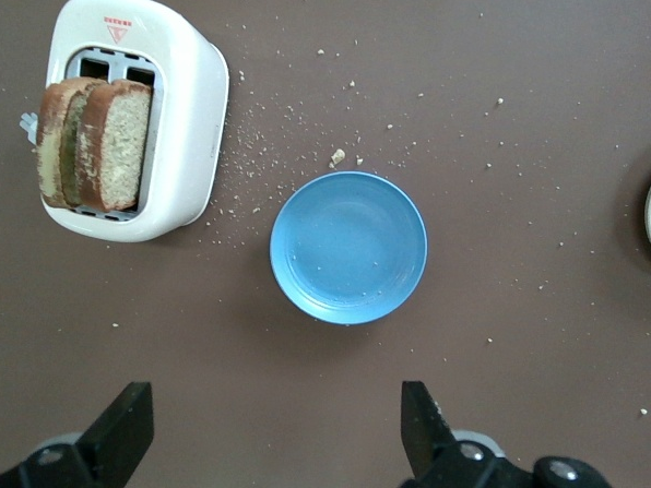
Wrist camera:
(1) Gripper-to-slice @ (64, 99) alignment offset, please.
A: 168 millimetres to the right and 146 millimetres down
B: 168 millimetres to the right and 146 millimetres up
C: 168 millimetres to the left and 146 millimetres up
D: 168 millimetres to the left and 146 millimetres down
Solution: C
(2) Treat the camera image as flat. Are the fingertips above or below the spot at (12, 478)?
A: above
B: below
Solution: A
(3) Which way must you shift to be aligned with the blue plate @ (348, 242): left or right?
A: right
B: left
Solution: A
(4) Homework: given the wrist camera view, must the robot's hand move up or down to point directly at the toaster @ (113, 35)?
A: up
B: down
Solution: A
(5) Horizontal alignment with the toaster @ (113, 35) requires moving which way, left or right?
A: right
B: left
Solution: B
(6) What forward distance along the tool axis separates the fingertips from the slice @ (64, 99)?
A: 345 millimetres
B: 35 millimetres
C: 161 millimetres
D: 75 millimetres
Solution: C
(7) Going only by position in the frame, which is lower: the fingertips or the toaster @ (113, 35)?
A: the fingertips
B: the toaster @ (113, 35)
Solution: A
